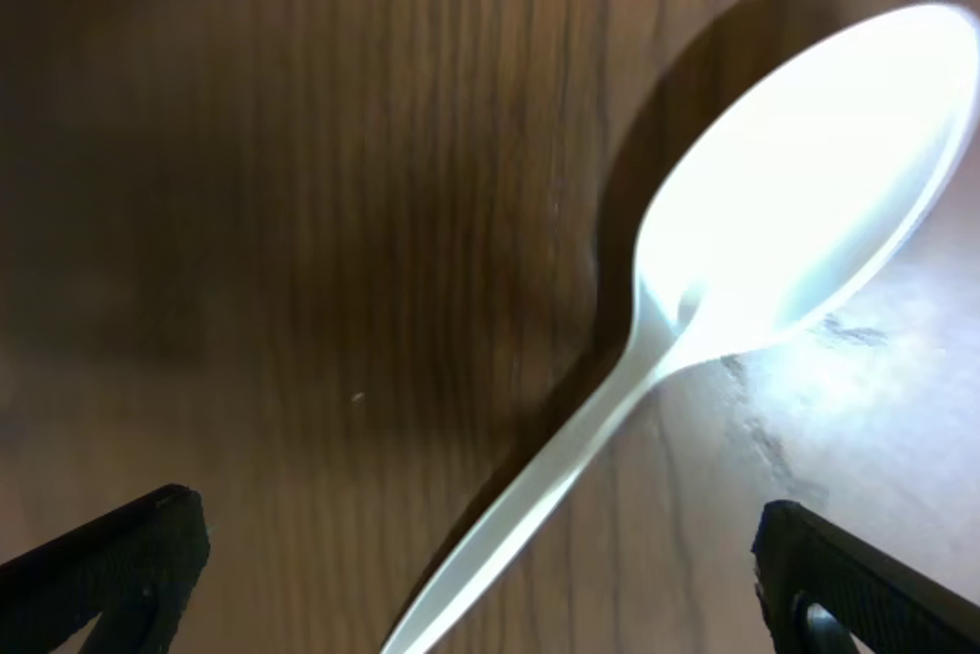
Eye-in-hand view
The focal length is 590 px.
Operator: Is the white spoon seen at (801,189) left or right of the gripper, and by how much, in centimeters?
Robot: Right: 5.5 centimetres.
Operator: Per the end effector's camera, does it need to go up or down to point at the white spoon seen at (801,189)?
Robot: Up.
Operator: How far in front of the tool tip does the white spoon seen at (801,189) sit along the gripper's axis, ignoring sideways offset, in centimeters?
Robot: 2.8 centimetres.
